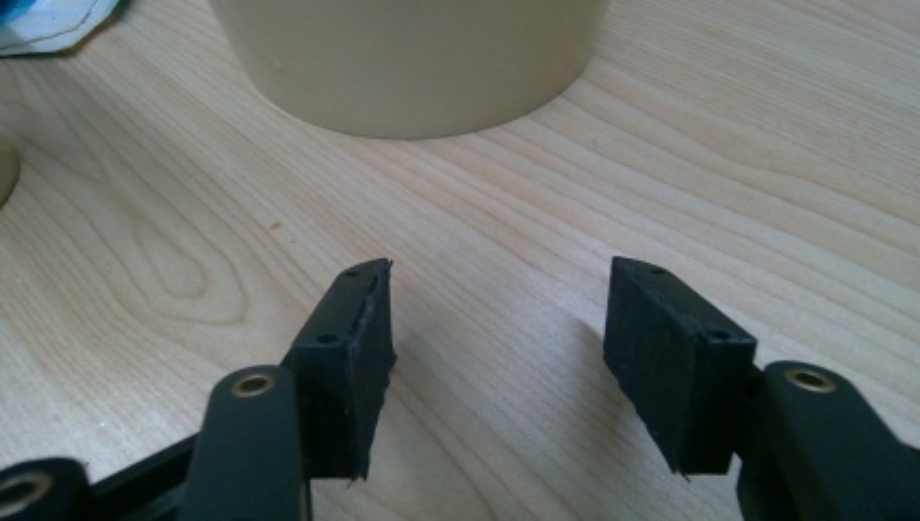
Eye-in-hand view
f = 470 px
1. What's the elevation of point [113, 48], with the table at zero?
0.000 m
